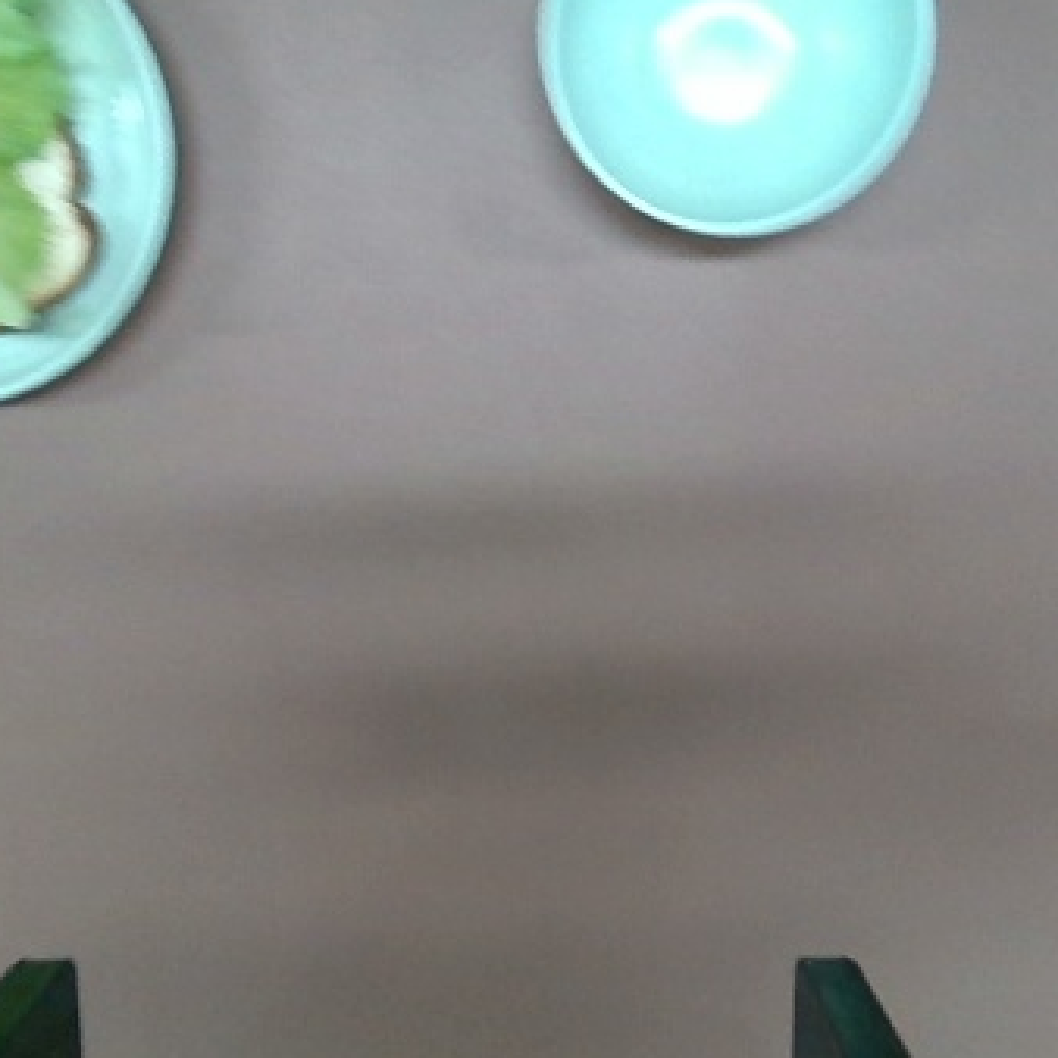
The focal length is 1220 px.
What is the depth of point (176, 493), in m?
0.515
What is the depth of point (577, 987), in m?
0.555
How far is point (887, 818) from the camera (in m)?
0.536
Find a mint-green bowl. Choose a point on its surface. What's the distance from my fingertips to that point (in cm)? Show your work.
Where the fingertips would meet: at (440, 985), depth: about 16.4 cm
Mint-green bowl: at (740, 20), depth: about 46.3 cm
Ahead = object depth - fingertip depth = 46.3 - 16.4 = 29.9 cm
Right of the fingertips: about 9.6 cm
Down from the fingertips: about -25.6 cm
Total distance = sqrt(ahead^2 + right^2 + down^2) = sqrt(29.9^2 + 9.6^2 + (-25.6)^2) = 40.5 cm
